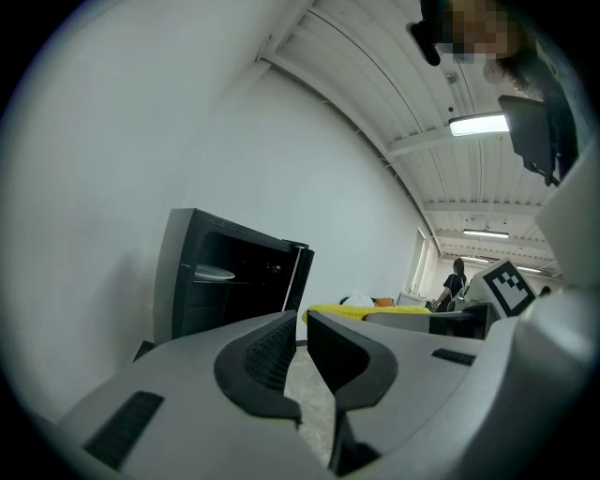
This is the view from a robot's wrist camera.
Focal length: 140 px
the depth at the fridge at (225, 272)?
A: 296 mm
B: 650 mm
C: 962 mm
D: 439 mm
-> D
hey which is further back, point (184, 237) or point (323, 251)
A: point (184, 237)
B: point (323, 251)
-> B
need distance point (311, 297) to the fridge at (225, 272)
A: 1080 mm
B: 2574 mm
C: 3974 mm
D: 1667 mm
-> A
Where along the depth axis is point (398, 298), counting from the camera?
A: 5401 mm
B: 1193 mm
C: 2538 mm
-> C
depth from camera for point (181, 190)
A: 365 mm
B: 725 mm
-> B
Length of the straight line joining point (323, 251) and point (181, 190)?
A: 2565 mm
B: 1259 mm
-> B
